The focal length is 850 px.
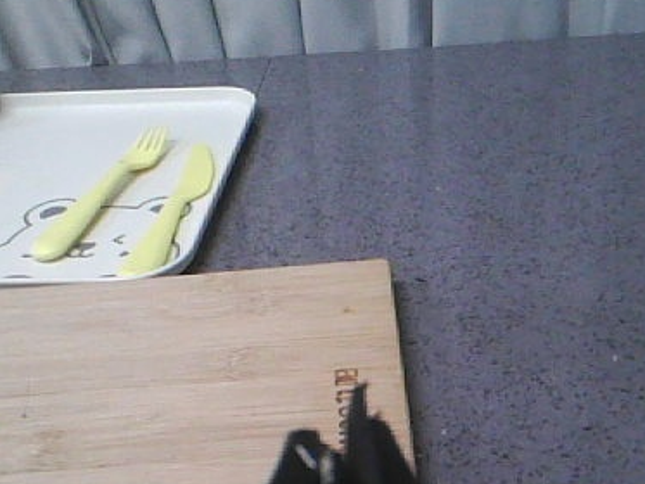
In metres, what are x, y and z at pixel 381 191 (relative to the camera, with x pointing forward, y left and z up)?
(0.527, -0.036, 0.032)

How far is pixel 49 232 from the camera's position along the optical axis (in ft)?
1.624

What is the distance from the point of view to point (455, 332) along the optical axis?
0.400 metres

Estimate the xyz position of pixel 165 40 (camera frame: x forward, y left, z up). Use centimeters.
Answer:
(76.2, 14.0, 17.9)

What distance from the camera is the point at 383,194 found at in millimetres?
522

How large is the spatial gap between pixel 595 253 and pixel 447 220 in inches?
3.35

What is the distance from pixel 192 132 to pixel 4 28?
0.912ft

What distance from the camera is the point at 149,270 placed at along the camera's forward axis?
451 millimetres

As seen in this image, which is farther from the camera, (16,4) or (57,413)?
(16,4)

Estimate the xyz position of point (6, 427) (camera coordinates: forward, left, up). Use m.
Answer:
(0.346, 0.128, -0.075)

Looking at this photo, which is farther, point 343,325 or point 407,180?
point 407,180

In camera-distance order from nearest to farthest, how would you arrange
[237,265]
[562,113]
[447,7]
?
[237,265] < [562,113] < [447,7]

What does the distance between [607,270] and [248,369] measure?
0.194 metres

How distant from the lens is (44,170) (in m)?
0.583

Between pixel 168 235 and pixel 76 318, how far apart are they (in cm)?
9.2

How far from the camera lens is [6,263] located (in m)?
0.482

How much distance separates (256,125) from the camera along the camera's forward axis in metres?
0.628

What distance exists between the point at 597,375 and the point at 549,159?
0.208m

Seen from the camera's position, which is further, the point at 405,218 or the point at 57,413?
the point at 405,218

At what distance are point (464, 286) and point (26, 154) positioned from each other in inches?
13.50

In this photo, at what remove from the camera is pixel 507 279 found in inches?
17.10

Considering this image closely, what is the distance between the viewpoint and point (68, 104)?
67.6 centimetres

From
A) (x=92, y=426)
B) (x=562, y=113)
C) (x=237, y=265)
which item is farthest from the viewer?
(x=562, y=113)
